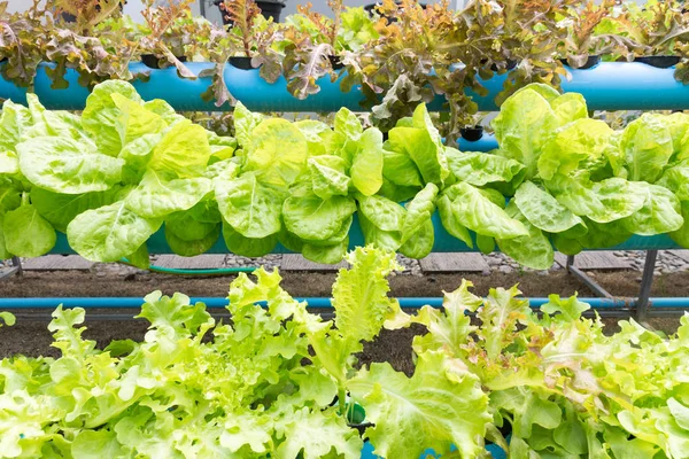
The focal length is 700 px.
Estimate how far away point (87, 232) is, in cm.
106.8
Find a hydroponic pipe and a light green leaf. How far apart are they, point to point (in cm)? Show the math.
Hydroponic pipe: pixel (436, 244), depth ~ 122.6 cm
Light green leaf: pixel (68, 165), depth ~ 107.9 cm
Gap in the image plane ~ 59.7 cm
Depth gap = 122.6 - 107.9 = 14.7 cm
Straight-line distance = sqrt(gap in the image plane**2 + depth gap**2) = sqrt(59.7**2 + 14.7**2) = 61.5 cm
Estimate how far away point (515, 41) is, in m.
1.37
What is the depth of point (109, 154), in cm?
114.9
